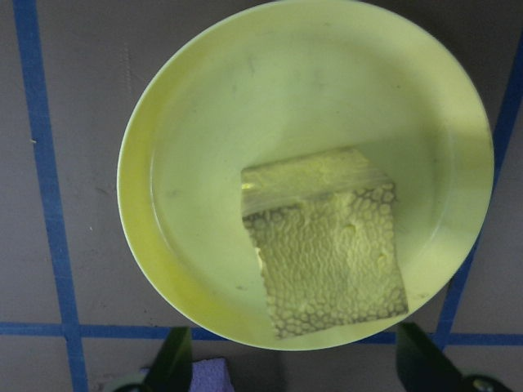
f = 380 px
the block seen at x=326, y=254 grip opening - 55 millimeters
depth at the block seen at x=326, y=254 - 153 millimeters
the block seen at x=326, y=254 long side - 83 millimeters
